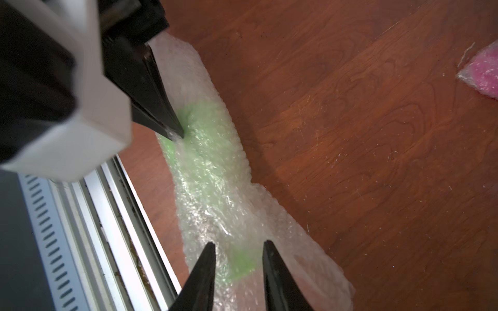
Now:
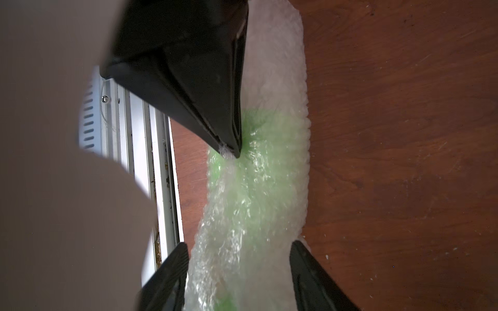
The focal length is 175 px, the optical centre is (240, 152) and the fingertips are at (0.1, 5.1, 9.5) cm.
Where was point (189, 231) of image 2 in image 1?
[165, 238]
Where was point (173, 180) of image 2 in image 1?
[138, 206]
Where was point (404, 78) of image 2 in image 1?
[273, 67]
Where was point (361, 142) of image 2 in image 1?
[264, 115]
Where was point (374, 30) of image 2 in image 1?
[246, 45]
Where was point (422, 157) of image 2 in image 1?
[301, 109]
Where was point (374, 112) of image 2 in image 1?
[265, 94]
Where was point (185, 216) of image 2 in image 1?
[158, 227]
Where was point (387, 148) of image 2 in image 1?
[280, 112]
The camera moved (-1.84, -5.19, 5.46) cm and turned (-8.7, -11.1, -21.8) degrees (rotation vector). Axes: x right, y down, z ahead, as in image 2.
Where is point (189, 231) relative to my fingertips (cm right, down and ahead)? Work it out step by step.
Same point in image 1: (165, 238)
Lens distortion: small
Without the rotation = (165, 238) rotated by (8.7, 11.1, 21.8) degrees = (186, 179)
Parallax in y = 179 - 231 = -52 px
Pixels from centre = 179 - 152 = 27 px
Depth = (focal length * move down - pixels from centre * move ahead) / parallax = (175 * (-5.19) - 27 * 5.46) / (-52) = (-908.25 - 147.42) / (-52) = -1055.67 / (-52) = 20.3 cm
Right of the camera ~ -6.0 cm
Down from the camera ~ 8.6 cm
From the fingertips = (right, down, depth) - fingertips = (-6.0, 8.6, 20.3) - (0.1, 5.1, 9.5) = (-6.1, 3.5, 10.8) cm
Between the fingers? no
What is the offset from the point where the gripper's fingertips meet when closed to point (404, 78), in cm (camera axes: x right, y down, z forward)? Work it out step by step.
Same point in image 1: (273, 67)
Lens distortion: small, but non-square pixels can throw off triangulation
Estimated depth ~ 17.5 cm
Right of the camera ~ 16.5 cm
Down from the camera ~ -7.0 cm
From the fingertips = (right, down, depth) - fingertips = (16.5, -7.0, 17.5) - (0.1, 5.1, 9.5) = (16.4, -12.1, 8.0) cm
Between the fingers? no
